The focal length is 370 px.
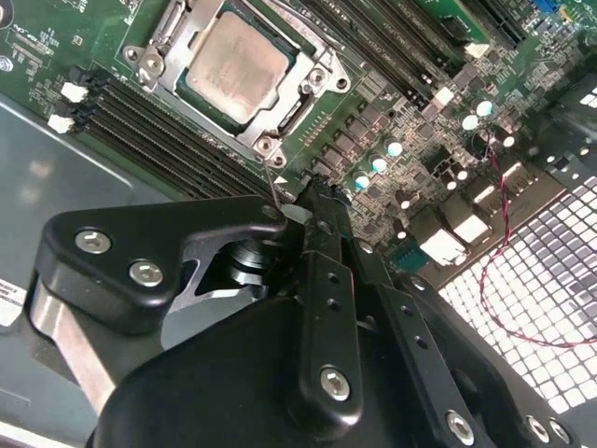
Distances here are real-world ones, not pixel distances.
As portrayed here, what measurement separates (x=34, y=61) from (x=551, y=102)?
275 mm

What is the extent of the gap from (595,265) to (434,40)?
12.4 cm

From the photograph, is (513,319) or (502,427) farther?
(513,319)

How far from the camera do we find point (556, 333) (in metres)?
0.152

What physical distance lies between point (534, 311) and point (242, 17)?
0.626 feet

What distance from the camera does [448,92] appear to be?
6.96 inches

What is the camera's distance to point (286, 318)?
0.081 m

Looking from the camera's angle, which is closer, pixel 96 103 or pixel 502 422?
pixel 502 422

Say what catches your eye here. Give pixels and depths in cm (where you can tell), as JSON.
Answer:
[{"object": "cpu cover", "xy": [284, 112], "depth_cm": 19.7}, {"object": "thin lever wire", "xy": [270, 182]}, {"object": "seated cpu", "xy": [234, 63], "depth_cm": 18.3}]

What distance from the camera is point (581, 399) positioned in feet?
0.439

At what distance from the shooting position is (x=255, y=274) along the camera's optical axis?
110 millimetres

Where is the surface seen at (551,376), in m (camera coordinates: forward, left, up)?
(0.145, -0.101, -0.061)

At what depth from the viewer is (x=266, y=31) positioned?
178 mm

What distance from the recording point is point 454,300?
0.205 m

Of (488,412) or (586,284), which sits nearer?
(488,412)

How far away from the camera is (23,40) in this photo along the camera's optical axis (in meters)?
0.187

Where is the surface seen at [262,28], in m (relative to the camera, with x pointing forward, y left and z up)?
(0.177, 0.016, 0.093)
